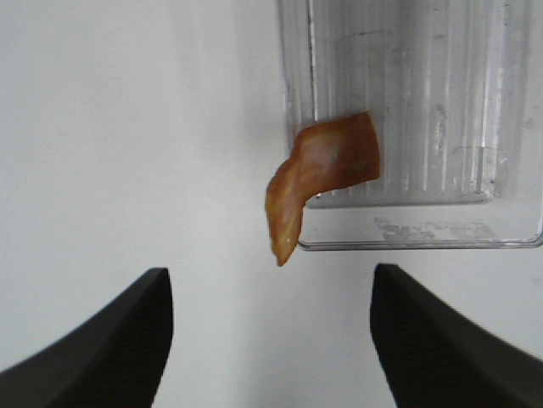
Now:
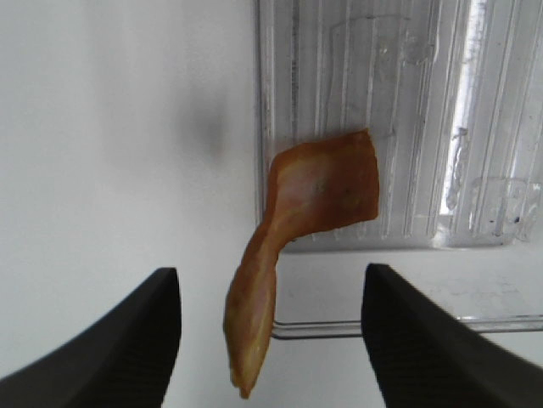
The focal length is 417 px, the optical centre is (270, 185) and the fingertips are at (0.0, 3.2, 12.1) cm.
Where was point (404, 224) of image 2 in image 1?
[401, 184]
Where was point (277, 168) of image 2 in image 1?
[302, 138]
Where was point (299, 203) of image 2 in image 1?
[320, 167]
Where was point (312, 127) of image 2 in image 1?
[327, 111]
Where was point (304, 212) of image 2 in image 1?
[324, 173]
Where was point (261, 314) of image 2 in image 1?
[290, 216]
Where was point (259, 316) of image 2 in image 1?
[288, 216]
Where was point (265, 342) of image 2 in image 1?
[293, 240]
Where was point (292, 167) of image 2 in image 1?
[313, 139]
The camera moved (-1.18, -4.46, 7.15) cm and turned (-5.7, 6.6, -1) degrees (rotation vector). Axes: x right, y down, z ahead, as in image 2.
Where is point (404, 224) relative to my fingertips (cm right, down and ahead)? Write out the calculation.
Same point in image 1: (401, 184)
Lens distortion: small
Corrected for the turn = (401, 184) rotated by (5.7, -6.6, 1) degrees = (351, 145)
Parallax in y = 145 - 224 = -79 px
Pixels from centre = 145 - 185 = -40 px
Depth = (focal length · move down - pixels from centre · move ahead) / parallax = (417 · (-4.46) - (-40) · 7.15) / (-79) = (-1859.82 - (-286)) / (-79) = -1573.82 / (-79) = 19.9 cm
Right of the camera = (x - centre x) · depth / focal length = (404 - 270) · 19.9 / 417 = 6.4 cm
Down from the camera = (y - centre y) · depth / focal length = (224 - 185) · 19.9 / 417 = 1.9 cm
From the fingertips = (right, down, depth) - fingertips = (6.4, 1.9, 19.9) - (0.0, 3.2, 12.1) = (6.4, -1.3, 7.8) cm
Is that point where the fingertips would close? no
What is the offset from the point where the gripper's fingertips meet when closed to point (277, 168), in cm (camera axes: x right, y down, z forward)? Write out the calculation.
Same point in image 1: (302, 138)
Lens distortion: small
Corrected for the turn = (302, 138) rotated by (5.7, -6.6, 1) degrees = (255, 96)
Parallax in y = 96 - 168 = -72 px
Pixels from centre = 96 - 185 = -89 px
Depth = (focal length · move down - pixels from centre · move ahead) / parallax = (417 · (-4.46) - (-89) · 7.15) / (-72) = (-1859.82 - (-636.35)) / (-72) = -1223.47 / (-72) = 17.0 cm
Right of the camera = (x - centre x) · depth / focal length = (277 - 270) · 17.0 / 417 = 0.3 cm
Down from the camera = (y - centre y) · depth / focal length = (168 - 185) · 17.0 / 417 = -0.7 cm
From the fingertips = (right, down, depth) - fingertips = (0.3, -0.7, 17.0) - (0.0, 3.2, 12.1) = (0.3, -3.9, 4.9) cm
Is that point where the fingertips would close? no
